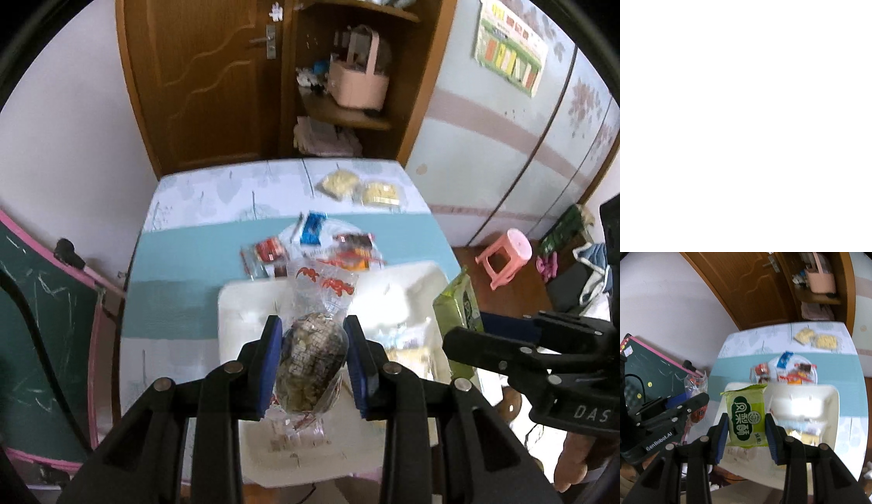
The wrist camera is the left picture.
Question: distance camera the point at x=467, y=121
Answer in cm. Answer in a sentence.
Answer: From where the picture was taken, the point at x=467, y=121 is about 59.6 centimetres away.

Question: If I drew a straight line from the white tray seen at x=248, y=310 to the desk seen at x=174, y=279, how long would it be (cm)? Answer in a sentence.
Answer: The distance separating the white tray seen at x=248, y=310 and the desk seen at x=174, y=279 is roughly 15.7 centimetres.

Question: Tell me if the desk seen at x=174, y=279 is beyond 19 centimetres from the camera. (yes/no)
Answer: yes

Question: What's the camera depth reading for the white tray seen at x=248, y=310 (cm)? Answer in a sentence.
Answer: Relative to the camera, the white tray seen at x=248, y=310 sits at a depth of 33.8 centimetres.

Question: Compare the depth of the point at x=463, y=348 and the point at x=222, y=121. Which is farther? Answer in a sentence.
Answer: In this photo, of the point at x=463, y=348 and the point at x=222, y=121, the more distant one is the point at x=222, y=121.

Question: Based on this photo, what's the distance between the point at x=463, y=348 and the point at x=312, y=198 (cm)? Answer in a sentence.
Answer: The real-world distance between the point at x=463, y=348 and the point at x=312, y=198 is approximately 44.9 centimetres.

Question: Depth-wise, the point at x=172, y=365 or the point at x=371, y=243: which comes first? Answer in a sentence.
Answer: Comparing the point at x=172, y=365 with the point at x=371, y=243, the nearer to the camera is the point at x=172, y=365.

